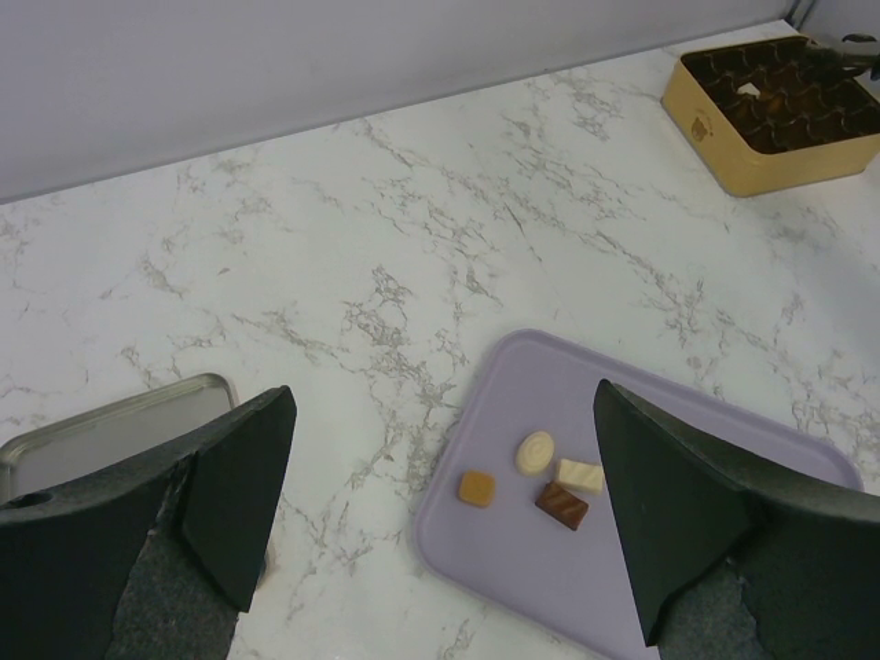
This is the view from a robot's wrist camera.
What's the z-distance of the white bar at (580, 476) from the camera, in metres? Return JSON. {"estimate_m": 0.411}
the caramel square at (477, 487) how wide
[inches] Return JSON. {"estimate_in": 1.1}
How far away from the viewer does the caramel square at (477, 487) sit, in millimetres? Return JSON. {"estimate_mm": 410}
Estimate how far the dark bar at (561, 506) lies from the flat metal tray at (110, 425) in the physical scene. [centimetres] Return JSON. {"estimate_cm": 37.2}
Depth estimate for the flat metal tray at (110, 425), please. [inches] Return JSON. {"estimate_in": 17.5}
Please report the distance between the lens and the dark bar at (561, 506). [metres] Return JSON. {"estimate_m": 0.399}
